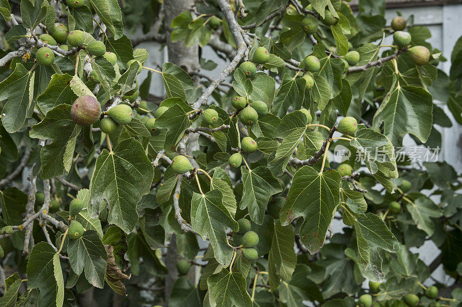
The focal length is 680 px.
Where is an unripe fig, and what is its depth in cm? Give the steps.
Pixel: (85, 110)
Endpoints: (74, 122), (96, 98)
Span in the image = sqrt((96 - 74)**2 + (122 - 98)**2) = 33 px
Actual span ~ 4.6 cm
Depth = focal length * actual span / span in the image = 680 * 4.6 / 33 = 94.8 cm
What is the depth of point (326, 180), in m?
1.08
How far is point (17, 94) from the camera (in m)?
1.19
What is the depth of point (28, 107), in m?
1.17
